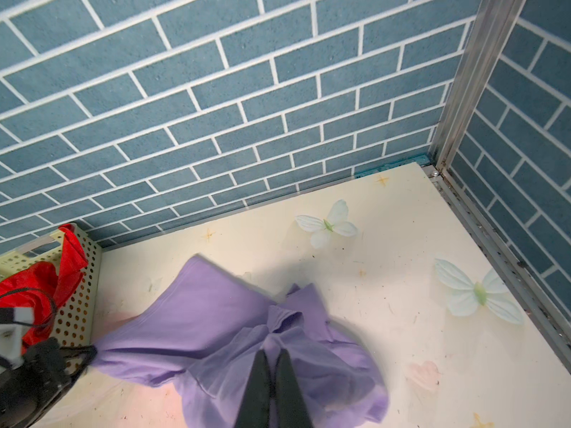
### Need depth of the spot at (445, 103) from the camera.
About 46.5 cm.

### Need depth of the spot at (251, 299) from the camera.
About 41.3 cm.

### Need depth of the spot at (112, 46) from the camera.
About 29.2 cm.

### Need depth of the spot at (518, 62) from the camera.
About 35.9 cm.

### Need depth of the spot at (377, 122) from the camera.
About 46.2 cm.

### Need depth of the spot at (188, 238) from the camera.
About 51.4 cm.

